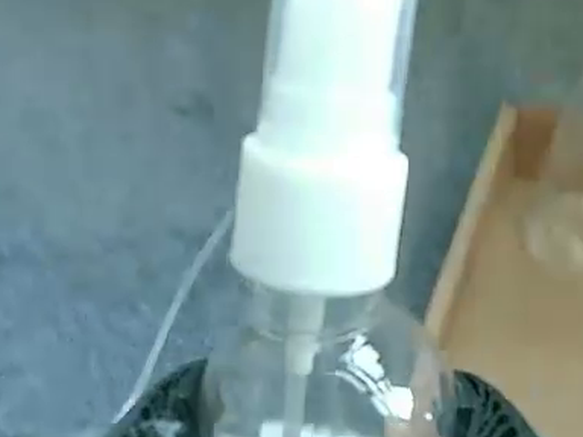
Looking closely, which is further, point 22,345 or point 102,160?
point 102,160

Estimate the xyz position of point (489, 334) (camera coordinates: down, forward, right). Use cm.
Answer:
(4.4, 25.1, 7.4)

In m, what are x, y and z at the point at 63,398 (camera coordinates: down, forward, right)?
(0.068, 0.265, -0.086)

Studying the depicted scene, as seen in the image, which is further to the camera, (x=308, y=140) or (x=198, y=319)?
(x=198, y=319)

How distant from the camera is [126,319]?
0.278 meters

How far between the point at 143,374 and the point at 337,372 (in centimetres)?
19.0

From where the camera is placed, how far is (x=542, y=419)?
0.761ft

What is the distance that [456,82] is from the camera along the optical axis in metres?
0.319

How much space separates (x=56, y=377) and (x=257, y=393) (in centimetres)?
19.9

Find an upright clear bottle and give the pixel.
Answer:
(307,392)

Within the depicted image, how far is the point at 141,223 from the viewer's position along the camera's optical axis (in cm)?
30.1

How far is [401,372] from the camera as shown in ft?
0.313

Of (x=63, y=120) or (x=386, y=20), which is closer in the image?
(x=386, y=20)

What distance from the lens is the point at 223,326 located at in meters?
0.270

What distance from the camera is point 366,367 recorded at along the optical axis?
0.299 ft

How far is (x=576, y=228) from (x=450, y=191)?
6.0cm

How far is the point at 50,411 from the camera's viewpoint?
0.862 ft

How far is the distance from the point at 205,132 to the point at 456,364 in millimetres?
157
